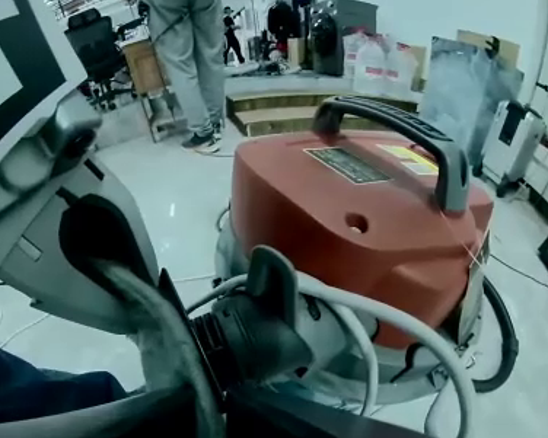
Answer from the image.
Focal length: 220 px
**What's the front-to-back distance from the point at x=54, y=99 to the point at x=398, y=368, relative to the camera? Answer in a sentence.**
The difference in camera distance, the point at x=398, y=368 minus the point at x=54, y=99, is 7.1 centimetres.

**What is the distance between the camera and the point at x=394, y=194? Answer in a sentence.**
From the lens, the point at x=394, y=194 is about 15.1 centimetres away.

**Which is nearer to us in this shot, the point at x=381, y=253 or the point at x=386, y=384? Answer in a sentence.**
Checking the point at x=381, y=253 against the point at x=386, y=384, the one with less depth is the point at x=381, y=253.

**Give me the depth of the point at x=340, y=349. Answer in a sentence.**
The camera sees the point at x=340, y=349 at a depth of 12.6 centimetres.

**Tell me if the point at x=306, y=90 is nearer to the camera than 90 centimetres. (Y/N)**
N

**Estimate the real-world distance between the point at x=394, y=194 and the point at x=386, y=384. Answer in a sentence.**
The actual distance between the point at x=394, y=194 and the point at x=386, y=384 is close to 13.9 centimetres.

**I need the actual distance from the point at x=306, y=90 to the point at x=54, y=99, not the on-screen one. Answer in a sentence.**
The distance from the point at x=306, y=90 to the point at x=54, y=99 is 220.4 centimetres.

